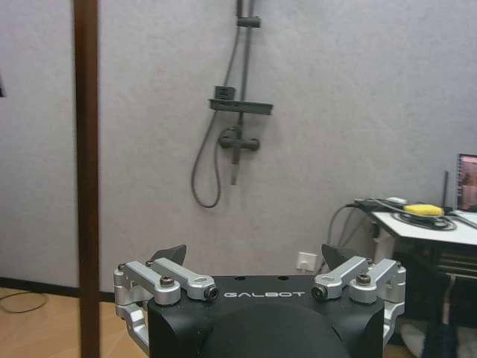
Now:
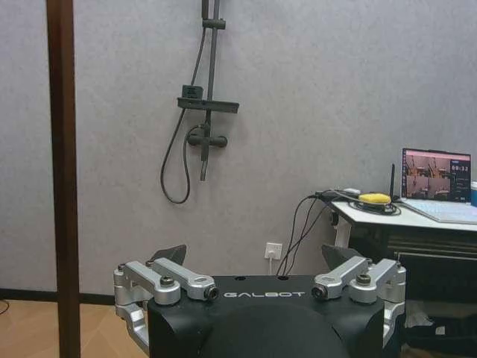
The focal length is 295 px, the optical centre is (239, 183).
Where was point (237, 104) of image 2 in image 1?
[271, 106]
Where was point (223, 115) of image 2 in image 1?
[256, 117]
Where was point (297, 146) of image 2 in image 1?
[334, 150]
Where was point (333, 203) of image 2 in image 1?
[374, 213]
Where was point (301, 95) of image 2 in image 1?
[341, 95]
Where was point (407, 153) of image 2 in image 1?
[464, 159]
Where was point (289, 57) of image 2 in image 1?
[328, 55]
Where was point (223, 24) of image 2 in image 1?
[259, 23]
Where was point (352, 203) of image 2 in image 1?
[396, 215]
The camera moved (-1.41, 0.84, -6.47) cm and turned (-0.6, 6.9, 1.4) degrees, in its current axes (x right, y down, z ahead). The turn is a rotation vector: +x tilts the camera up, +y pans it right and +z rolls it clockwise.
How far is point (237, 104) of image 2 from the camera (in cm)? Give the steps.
Same point in image 1: (271, 106)
Lens distortion: small
With the camera's turn undone = (271, 106) rotated by (0.6, -6.9, -1.4) degrees = (233, 103)
Shift in x = 233 - 237 = -4 px, too small to triangulate
Estimated depth ~ 132.6 cm
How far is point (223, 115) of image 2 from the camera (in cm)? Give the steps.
Same point in image 1: (256, 117)
Lens distortion: small
With the camera's turn undone = (256, 117) rotated by (0.6, -6.9, -1.4) degrees = (219, 114)
Shift in x = 219 - 223 = -4 px, too small to triangulate
Estimated depth ~ 143.9 cm
